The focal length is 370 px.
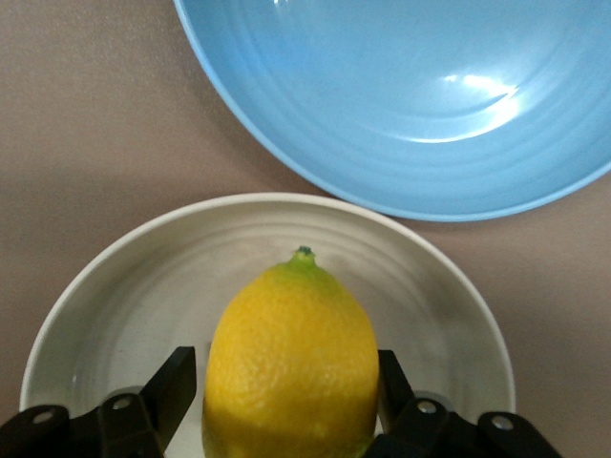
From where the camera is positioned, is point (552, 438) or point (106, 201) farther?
point (552, 438)

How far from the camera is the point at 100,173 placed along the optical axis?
0.480 feet

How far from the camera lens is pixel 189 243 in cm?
14.1

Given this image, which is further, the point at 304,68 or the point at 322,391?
the point at 304,68

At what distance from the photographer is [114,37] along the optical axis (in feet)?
0.451

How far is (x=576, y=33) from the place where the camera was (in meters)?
0.143

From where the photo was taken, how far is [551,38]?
143mm

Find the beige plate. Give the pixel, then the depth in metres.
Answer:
(143, 296), 0.149 metres

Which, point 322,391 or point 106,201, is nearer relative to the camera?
point 322,391

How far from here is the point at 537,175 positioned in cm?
13.9

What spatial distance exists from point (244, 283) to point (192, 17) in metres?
0.097

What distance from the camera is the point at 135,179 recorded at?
14.8 centimetres

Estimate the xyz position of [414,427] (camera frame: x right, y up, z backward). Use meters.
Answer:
(0.028, -0.052, -0.098)

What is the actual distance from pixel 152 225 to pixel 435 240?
0.375 feet

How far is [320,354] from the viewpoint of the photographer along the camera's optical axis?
106 mm

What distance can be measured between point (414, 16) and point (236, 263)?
117 millimetres

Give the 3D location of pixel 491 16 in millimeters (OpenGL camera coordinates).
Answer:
(70, 83, -141)

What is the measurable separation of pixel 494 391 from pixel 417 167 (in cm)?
9.8

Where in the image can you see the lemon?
(290,367)
